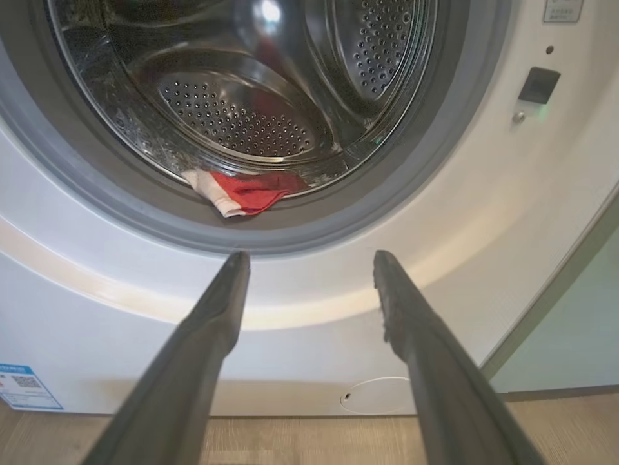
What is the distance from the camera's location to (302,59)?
499mm

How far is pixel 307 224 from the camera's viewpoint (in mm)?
271

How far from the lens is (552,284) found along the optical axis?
0.324 meters

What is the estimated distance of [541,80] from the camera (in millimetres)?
203

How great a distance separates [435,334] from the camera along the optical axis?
0.075 metres

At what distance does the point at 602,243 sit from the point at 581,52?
0.187m

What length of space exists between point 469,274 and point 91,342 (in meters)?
0.376

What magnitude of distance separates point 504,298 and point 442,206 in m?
0.133

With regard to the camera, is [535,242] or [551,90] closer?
[551,90]

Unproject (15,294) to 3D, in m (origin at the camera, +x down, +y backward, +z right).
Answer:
(0.055, -0.281, -0.259)

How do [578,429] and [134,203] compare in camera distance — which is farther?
[578,429]

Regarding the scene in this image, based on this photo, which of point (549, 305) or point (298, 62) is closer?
point (549, 305)

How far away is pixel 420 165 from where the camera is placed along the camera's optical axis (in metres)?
0.240

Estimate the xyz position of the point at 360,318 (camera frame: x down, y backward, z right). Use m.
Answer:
(0.086, -0.320, 0.052)

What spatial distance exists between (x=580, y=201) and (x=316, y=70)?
412 millimetres

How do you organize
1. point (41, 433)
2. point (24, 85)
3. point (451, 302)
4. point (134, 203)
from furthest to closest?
point (41, 433), point (451, 302), point (134, 203), point (24, 85)

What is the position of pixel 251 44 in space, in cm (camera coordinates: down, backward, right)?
(-29.5, -49.1, -9.1)

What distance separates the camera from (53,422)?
1.443 ft

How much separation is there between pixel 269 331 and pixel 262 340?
0.018m

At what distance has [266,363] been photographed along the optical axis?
0.361m

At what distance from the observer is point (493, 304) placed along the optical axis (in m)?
0.319

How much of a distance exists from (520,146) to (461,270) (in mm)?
116

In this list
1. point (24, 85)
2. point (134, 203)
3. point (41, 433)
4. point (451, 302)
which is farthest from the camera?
point (41, 433)
